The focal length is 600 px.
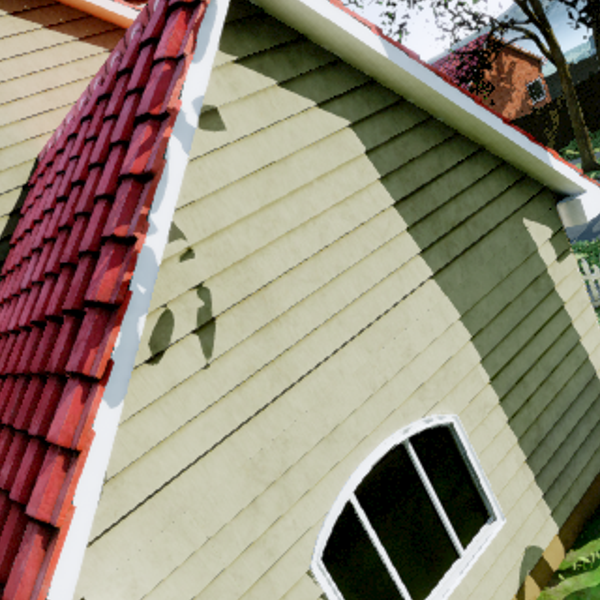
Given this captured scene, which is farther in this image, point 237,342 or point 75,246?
point 75,246

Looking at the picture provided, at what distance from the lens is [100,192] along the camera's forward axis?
4.40 metres

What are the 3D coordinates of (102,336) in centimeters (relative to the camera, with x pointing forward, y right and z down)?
(363, -114, 23)

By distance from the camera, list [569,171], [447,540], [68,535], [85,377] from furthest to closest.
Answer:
[569,171], [447,540], [85,377], [68,535]

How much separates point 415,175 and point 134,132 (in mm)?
2455

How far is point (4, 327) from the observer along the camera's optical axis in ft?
21.2

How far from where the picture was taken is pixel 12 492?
3.92m

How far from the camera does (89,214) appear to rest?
4.82m

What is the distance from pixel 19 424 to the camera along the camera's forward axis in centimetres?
443

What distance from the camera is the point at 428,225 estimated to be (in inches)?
218

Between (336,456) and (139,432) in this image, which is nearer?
(139,432)

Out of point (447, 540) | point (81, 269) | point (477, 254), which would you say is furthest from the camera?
point (477, 254)

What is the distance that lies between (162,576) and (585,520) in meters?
5.06

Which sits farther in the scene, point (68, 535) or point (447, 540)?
point (447, 540)

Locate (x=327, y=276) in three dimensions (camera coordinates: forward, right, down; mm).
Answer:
(4834, 237, -173)

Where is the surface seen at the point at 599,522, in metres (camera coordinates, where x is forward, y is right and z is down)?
(6.45, 3.45, 2.56)

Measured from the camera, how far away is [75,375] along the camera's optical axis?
11.9 ft

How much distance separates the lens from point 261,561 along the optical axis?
4.22 meters

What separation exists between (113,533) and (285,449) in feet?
4.31

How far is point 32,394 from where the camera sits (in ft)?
14.7

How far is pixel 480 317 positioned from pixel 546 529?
8.09 feet

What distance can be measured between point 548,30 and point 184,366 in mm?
23467

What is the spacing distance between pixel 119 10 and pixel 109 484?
7.66 m
